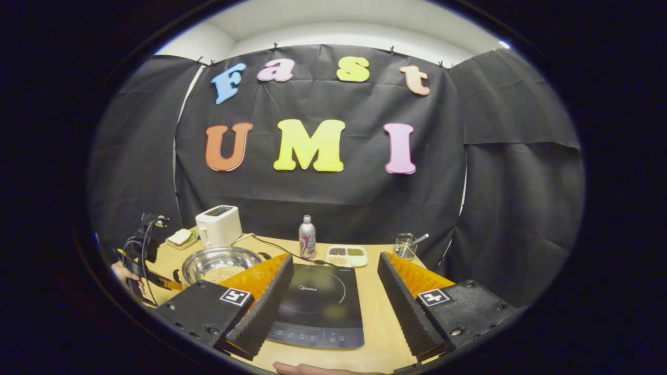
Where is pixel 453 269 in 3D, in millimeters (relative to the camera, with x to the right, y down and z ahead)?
(727, 544, 732)

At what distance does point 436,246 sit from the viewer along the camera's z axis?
2.815 ft

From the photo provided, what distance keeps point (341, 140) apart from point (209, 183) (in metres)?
0.82

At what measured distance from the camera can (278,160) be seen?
32.99 inches

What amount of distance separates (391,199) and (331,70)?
976 millimetres

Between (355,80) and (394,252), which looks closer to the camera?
(394,252)

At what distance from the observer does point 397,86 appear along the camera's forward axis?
30.64 inches

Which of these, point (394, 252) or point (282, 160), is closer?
point (394, 252)

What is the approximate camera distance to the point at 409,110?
0.79 meters

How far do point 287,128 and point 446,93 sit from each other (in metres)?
1.08

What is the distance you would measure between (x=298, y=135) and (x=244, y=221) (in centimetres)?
62.6

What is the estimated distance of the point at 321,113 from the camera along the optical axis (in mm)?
829

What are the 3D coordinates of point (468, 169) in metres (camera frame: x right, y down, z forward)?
(0.779, -0.154, 0.738)

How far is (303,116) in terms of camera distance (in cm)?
82.8

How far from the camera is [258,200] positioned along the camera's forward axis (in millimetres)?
842

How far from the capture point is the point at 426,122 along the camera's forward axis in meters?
0.78

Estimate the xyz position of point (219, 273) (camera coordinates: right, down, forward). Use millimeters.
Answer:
(-367, 293, 369)

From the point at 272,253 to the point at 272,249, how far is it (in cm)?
3.5

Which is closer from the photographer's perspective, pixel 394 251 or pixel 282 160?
pixel 394 251

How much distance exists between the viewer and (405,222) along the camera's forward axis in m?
0.86

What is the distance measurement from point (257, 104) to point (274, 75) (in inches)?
10.52
